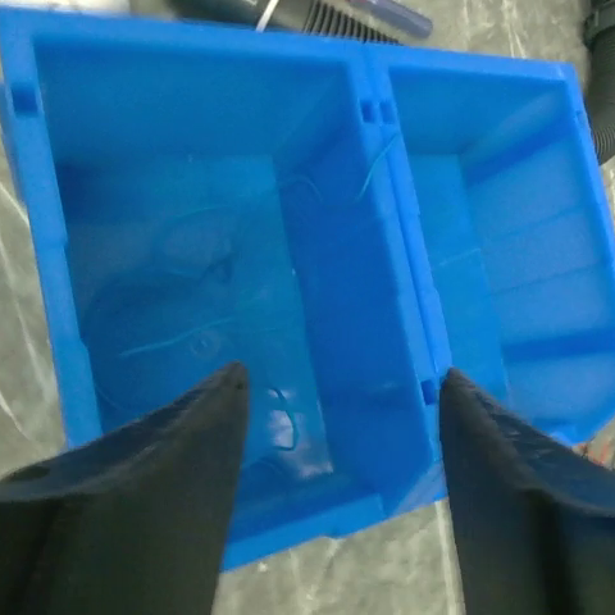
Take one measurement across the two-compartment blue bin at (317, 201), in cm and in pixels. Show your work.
Physical span ~ 24.3 cm
Opposite edges: (279, 34), (381, 519)
Apparent span = sqrt((381 - 279)**2 + (519 - 34)**2) = 496 px
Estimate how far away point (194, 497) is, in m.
0.101
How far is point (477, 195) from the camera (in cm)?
41.7
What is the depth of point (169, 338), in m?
0.308
